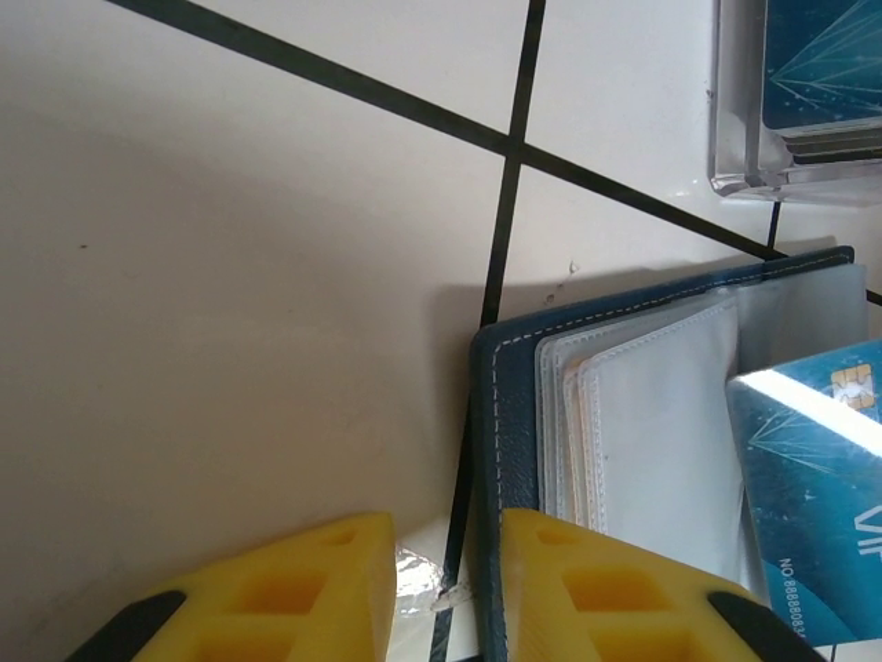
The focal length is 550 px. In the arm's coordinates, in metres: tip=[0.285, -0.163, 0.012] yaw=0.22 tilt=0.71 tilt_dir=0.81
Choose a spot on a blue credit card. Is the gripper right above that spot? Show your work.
Blue credit card: pixel (813, 483)
Going straight down, the gripper lands at: (428, 521)
Gap right in the image ≈ 0.094 m
Gap up in the image ≈ -0.006 m (measured parallel to the ground, though from here the point appears above the landing spot)
Image right, in the arm's axes = (cos(yaw), sin(yaw)) = (cos(0.22), sin(0.22)) = (0.976, 0.218)
Image up, in the arm's axes = (-sin(yaw), cos(yaw)) = (-0.218, 0.976)
Move = gap right * image right + gap up * image up = 0.094 * (0.976, 0.218) + (-0.006) * (-0.218, 0.976) = (0.093, 0.015) m
New position = tip + move = (0.285, -0.163) + (0.093, 0.015) = (0.378, -0.148) m
Distance to move = sqrt(0.093^2 + 0.015^2) = 0.094 m
Lined up (within 0.02 m)? 0.094 >= 0.02, so no
